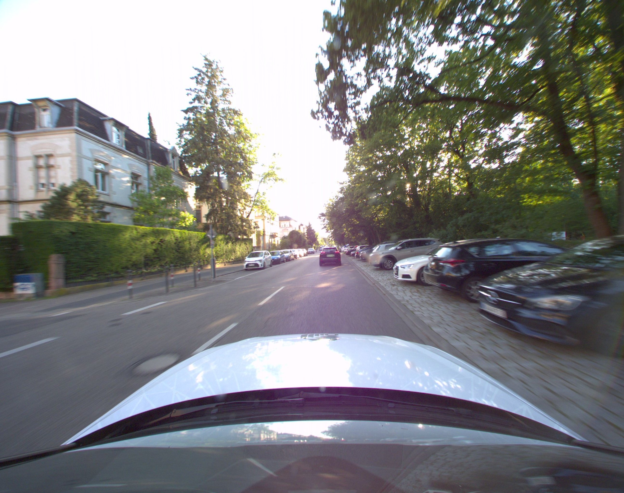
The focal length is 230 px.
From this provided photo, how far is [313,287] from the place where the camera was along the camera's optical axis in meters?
9.03

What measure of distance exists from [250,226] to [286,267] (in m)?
10.4

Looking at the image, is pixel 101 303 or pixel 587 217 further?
pixel 101 303

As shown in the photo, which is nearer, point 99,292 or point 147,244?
point 99,292

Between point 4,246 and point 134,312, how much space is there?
8.45 meters

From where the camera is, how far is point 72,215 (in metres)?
12.6

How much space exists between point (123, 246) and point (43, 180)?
10.8 metres

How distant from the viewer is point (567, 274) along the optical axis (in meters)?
3.35

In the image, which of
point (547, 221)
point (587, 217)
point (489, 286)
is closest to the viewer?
point (489, 286)

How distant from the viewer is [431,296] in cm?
656

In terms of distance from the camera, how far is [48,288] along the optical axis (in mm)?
9898

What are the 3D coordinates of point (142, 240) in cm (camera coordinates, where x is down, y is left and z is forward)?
(-31, 1065, 1428)

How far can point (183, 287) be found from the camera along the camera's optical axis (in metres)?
11.0

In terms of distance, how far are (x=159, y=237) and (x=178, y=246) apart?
1891 millimetres

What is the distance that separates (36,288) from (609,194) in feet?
311

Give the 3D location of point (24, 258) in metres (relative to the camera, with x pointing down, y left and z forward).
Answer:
(0.57, 12.40, 9.92)

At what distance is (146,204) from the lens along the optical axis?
68.1 ft

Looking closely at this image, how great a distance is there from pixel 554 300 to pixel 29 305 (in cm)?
1528

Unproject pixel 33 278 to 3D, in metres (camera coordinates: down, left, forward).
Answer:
(1.35, 11.59, 9.55)

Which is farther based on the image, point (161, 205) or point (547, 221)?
point (161, 205)

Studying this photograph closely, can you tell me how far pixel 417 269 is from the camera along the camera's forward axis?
26.2 feet

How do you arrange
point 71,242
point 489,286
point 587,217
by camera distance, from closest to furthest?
point 489,286 < point 587,217 < point 71,242

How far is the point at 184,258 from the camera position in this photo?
717 inches
